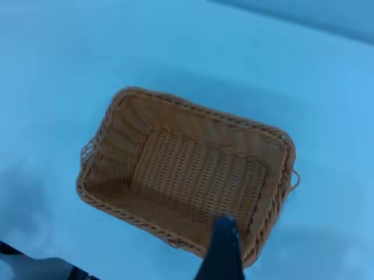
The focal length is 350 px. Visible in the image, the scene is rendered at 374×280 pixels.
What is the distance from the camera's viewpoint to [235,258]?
0.10 m

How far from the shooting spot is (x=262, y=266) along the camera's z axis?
0.52 metres

